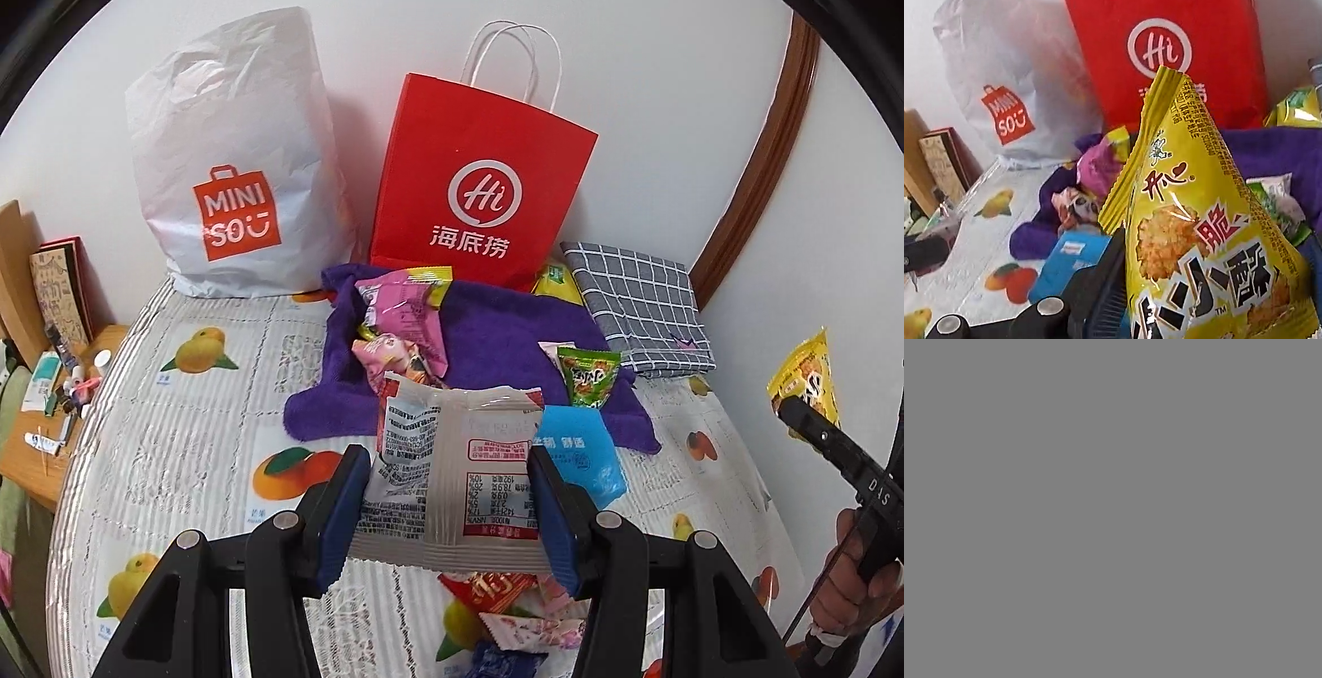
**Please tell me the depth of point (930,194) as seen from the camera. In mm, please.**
around 1009mm

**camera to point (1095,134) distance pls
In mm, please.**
around 553mm

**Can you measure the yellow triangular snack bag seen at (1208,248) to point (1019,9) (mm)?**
around 502mm

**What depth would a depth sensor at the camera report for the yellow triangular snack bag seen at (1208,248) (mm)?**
around 82mm

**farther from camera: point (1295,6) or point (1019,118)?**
point (1019,118)

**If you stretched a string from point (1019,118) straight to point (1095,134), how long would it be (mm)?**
around 124mm

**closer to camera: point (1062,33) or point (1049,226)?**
point (1049,226)

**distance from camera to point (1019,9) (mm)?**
around 485mm

